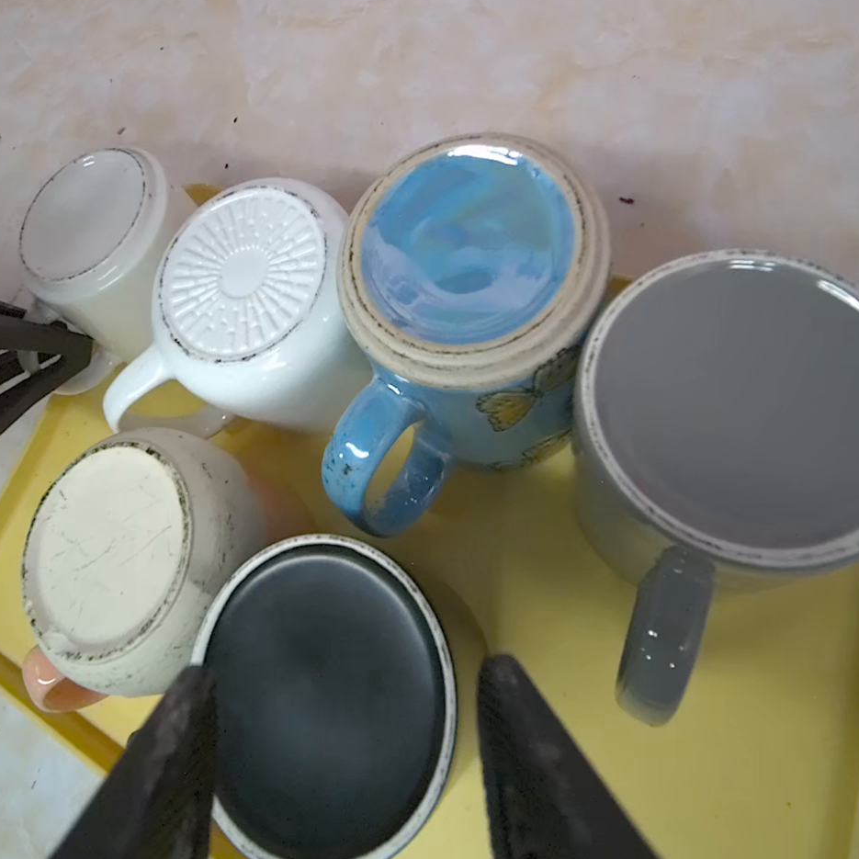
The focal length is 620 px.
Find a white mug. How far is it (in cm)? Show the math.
Position in the image: (250, 332)
Endpoints: (236, 414), (240, 184)
Size in pixels = sqrt((240 - 236)^2 + (414 - 184)^2) = 230 px
Physical size ≈ 9.0 cm
Depth = focal length * physical size / size in pixels = 620 * 9.0 / 230 = 24.3 cm
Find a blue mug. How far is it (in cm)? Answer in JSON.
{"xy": [476, 259], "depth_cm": 18.6}
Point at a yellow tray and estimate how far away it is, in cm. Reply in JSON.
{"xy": [740, 787], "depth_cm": 20.7}
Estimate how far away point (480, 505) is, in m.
0.267
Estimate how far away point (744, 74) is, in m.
0.306
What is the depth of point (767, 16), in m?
0.315
